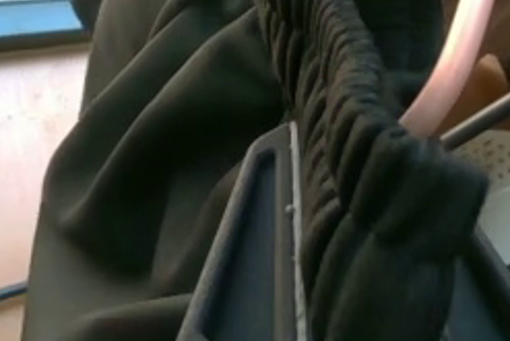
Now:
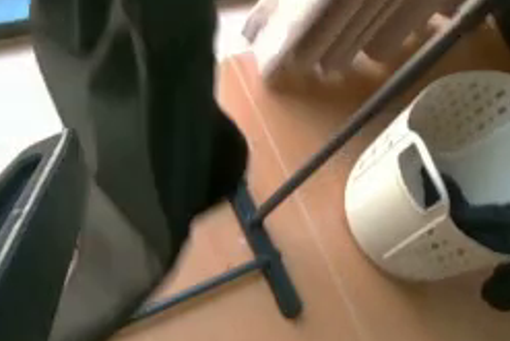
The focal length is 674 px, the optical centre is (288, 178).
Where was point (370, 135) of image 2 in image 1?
hidden
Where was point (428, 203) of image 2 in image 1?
hidden
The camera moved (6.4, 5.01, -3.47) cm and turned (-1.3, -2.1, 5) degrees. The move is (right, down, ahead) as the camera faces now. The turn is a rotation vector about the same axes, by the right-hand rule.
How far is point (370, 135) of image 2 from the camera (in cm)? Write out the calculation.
Match in image 1: hidden, so can't triangulate
Depth ≈ 158.5 cm
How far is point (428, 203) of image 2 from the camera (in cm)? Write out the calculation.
Match in image 1: hidden, so can't triangulate
Depth ≈ 123.9 cm
